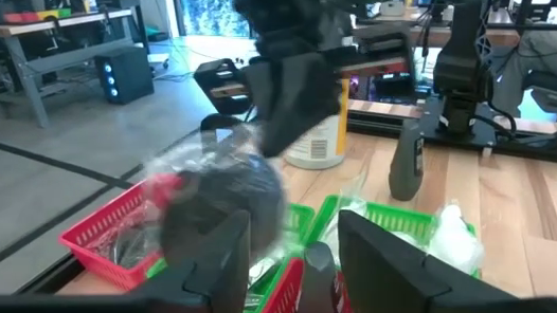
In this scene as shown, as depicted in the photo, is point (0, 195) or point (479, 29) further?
point (0, 195)

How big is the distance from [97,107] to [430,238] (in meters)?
3.792

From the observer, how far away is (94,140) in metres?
2.780

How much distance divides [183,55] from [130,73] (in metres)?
1.426

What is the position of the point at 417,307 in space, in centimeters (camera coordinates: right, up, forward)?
(2.5, -2.7, 6.2)

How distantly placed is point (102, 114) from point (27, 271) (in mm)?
2099

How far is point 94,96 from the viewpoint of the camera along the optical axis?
12.482 ft

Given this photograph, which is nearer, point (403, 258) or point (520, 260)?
point (403, 258)

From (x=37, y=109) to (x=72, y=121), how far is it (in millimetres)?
293

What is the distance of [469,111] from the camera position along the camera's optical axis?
1.937 ft

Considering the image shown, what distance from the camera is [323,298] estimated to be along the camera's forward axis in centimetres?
24.1

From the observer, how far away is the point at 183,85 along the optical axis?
4107mm

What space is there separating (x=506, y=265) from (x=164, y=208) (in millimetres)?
373

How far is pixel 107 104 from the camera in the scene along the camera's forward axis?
139.43 inches

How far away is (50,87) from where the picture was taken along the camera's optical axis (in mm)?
3497

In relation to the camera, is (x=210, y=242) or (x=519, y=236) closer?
(x=210, y=242)

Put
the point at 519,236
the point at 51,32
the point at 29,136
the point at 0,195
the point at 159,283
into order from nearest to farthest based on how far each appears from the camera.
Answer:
the point at 159,283
the point at 519,236
the point at 0,195
the point at 29,136
the point at 51,32

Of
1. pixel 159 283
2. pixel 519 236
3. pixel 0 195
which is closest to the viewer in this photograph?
pixel 159 283

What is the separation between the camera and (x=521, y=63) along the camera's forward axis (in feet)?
6.457

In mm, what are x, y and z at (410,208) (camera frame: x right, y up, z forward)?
(178, -71, 467)

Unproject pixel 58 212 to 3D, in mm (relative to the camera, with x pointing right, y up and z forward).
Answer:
(-1262, -319, 1909)

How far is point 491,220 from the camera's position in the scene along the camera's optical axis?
44.0 centimetres

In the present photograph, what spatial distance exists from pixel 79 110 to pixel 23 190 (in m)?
1.509
